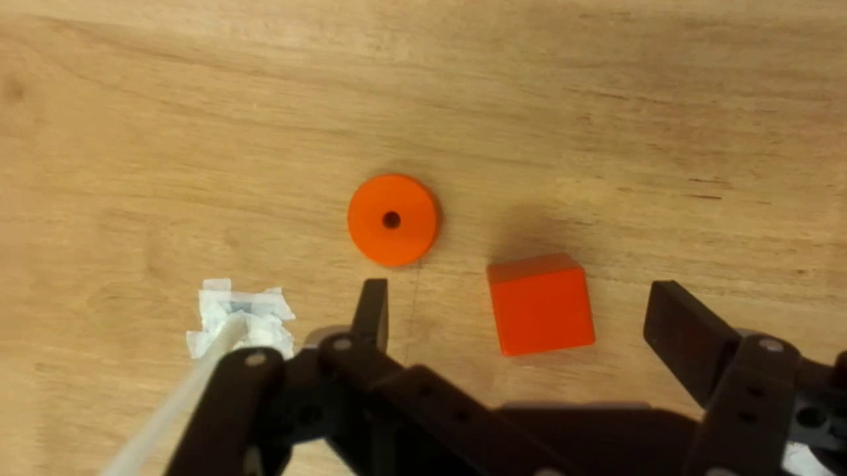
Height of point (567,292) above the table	1.3 in
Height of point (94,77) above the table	0.0 in
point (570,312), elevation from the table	1.3 in
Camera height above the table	7.9 in
